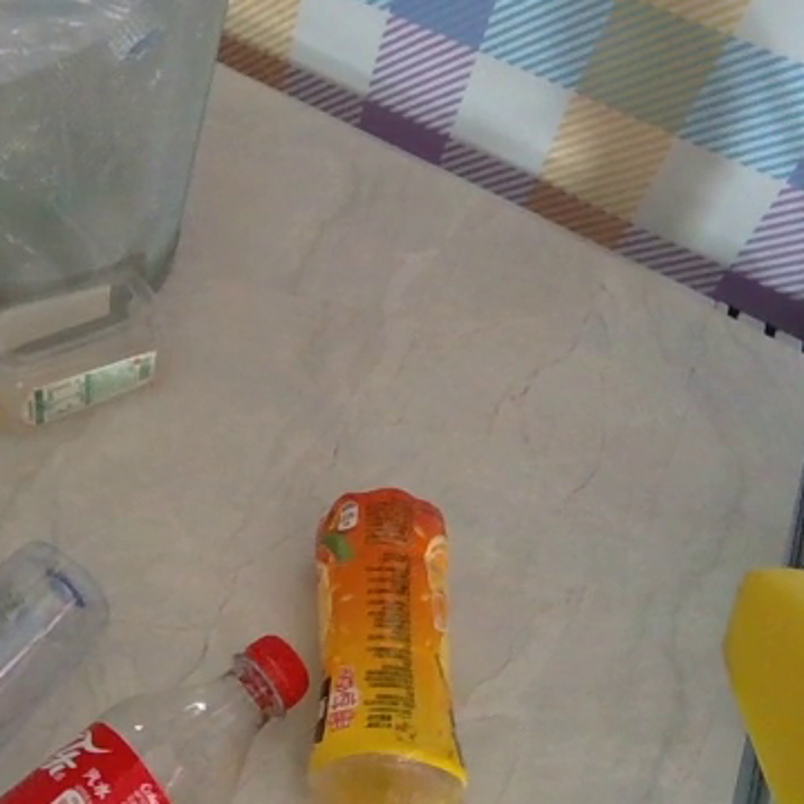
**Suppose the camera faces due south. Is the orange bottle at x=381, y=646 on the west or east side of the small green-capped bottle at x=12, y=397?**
west

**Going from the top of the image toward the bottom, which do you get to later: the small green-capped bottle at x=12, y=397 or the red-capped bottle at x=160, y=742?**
the red-capped bottle

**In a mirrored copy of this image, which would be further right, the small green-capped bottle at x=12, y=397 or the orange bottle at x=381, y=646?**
the small green-capped bottle

